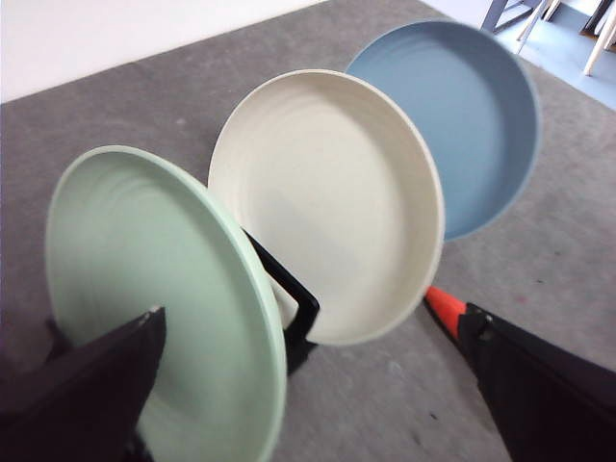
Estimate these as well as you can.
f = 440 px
Distance from the claw tips to the blue plate seen at column 463, row 89 is estimated at 13.2 in.
The distance from the fingertips to the green plate seen at column 140, row 236 is 6.8 in.
